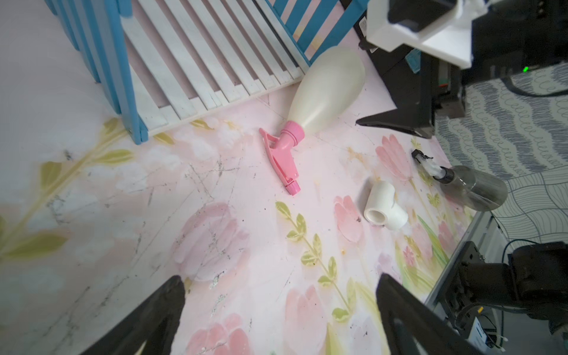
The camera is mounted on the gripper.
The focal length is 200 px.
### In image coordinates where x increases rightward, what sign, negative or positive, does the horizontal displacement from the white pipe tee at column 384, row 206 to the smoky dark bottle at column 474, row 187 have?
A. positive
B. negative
A.

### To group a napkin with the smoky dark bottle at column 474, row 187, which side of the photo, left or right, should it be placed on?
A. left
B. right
B.

